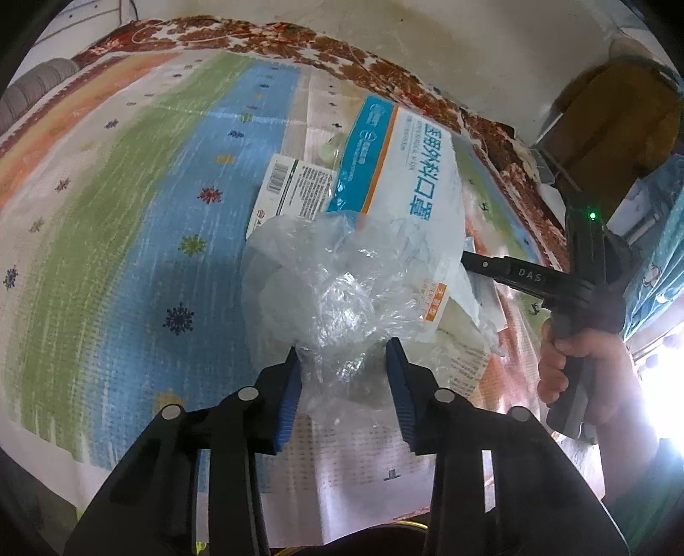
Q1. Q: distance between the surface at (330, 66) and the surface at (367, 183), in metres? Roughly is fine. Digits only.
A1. 0.78

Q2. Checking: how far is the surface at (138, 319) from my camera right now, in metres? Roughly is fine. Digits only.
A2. 0.13

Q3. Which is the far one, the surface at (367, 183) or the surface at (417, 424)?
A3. surface at (367, 183)

